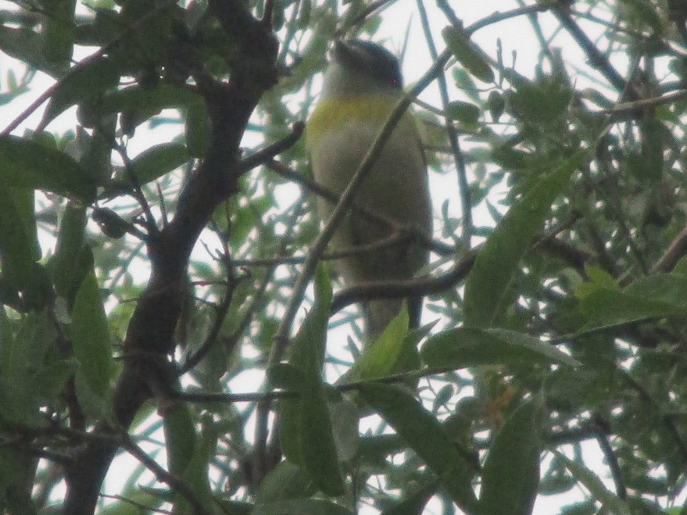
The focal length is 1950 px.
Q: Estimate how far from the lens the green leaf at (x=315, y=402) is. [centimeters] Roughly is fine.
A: 68
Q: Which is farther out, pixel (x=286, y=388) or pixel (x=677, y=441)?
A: pixel (x=677, y=441)
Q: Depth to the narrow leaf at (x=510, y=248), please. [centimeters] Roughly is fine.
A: 71
